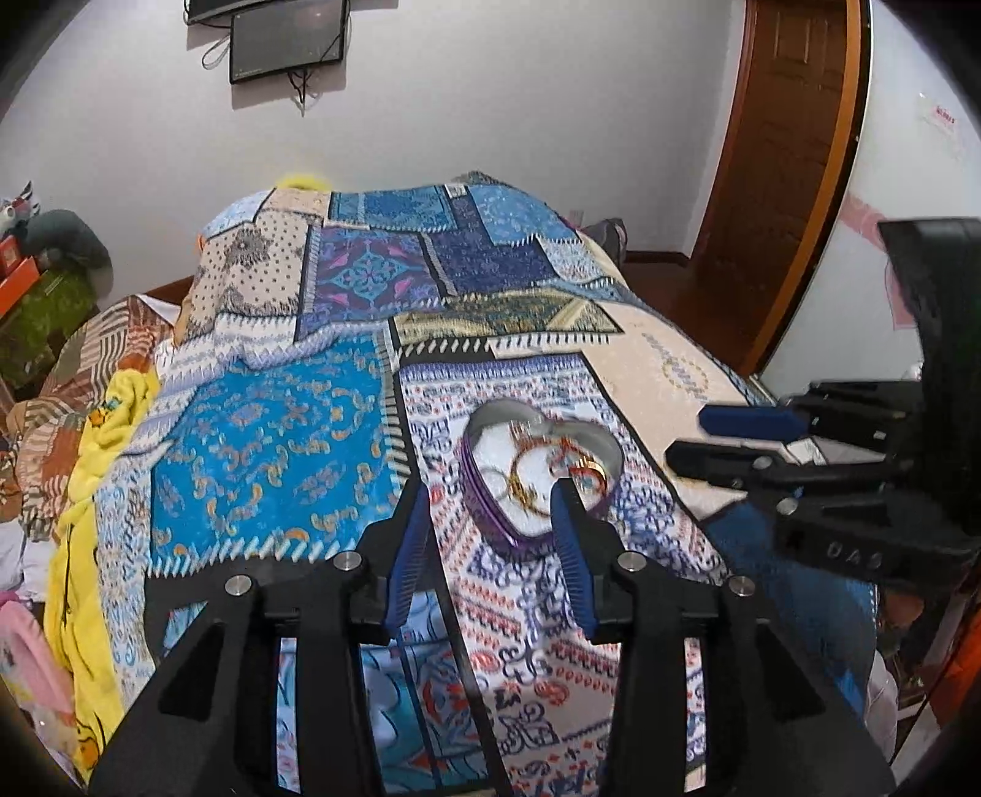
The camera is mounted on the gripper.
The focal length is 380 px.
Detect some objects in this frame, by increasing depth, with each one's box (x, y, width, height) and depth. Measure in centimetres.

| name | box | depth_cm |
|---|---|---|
| purple heart-shaped box | [460, 399, 164, 162] | 19.3 |
| gold bracelet | [509, 438, 46, 80] | 20.5 |
| patchwork bedspread | [96, 177, 661, 620] | 37.0 |

